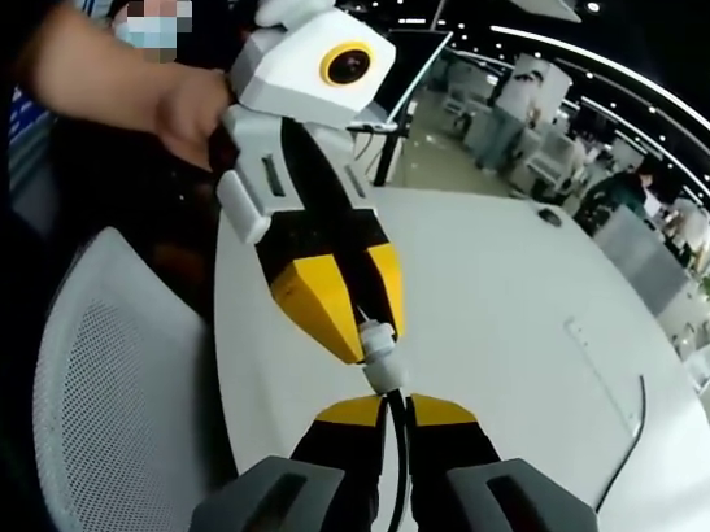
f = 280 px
[request] Tell me whether the spot at [304, 134] is closer to the camera than the spot at [225, 309]. Reply YES or NO.
[reply] YES.
[request] Tell me whether the spot at [470, 36] is closer to the camera than the spot at [223, 158]. Reply YES or NO.
[reply] NO.
[request] Tell me whether the spot at [205, 402] is closer to the camera than the spot at [495, 79]. Reply YES or NO.
[reply] YES.
[request] How far is the spot at [423, 139] from me, looking through this camera? Answer in a sentence.
[reply] The picture puts the spot at [423, 139] at a depth of 3.356m.
